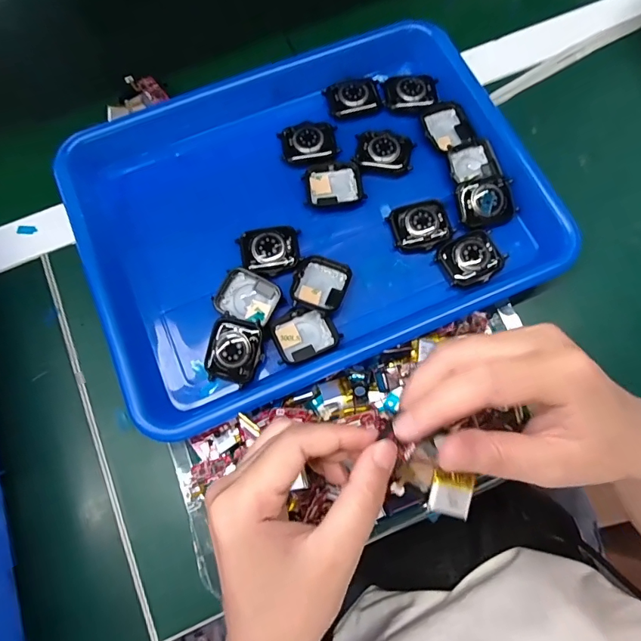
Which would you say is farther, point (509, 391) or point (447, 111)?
point (447, 111)

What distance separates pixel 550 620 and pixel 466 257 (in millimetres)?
231

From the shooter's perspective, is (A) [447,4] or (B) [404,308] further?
(A) [447,4]

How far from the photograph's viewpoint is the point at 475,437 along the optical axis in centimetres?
18.9

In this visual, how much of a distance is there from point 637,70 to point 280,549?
0.486 meters

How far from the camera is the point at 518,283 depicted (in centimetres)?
31.4

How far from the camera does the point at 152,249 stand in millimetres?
339

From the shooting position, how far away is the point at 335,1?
3.317ft

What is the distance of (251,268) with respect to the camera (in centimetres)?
31.8

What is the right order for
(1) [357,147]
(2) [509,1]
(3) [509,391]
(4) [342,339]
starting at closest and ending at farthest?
(3) [509,391] < (4) [342,339] < (1) [357,147] < (2) [509,1]

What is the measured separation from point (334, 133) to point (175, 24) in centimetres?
83.0

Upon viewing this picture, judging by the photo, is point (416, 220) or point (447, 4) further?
point (447, 4)

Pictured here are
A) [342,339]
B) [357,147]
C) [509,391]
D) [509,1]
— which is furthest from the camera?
[509,1]

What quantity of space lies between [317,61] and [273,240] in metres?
0.181

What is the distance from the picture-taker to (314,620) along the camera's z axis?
0.642ft

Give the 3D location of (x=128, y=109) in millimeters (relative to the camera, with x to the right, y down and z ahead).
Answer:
(-171, -187, 390)

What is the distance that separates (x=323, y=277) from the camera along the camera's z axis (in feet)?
1.056

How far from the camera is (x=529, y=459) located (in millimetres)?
191

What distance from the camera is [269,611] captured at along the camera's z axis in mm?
191

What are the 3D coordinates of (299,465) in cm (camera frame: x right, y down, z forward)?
(-0.9, 6.4, 19.4)

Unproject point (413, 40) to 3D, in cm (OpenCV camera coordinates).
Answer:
(7.8, -23.5, 37.0)

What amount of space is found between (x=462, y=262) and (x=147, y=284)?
0.758 feet

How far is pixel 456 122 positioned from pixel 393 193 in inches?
3.39
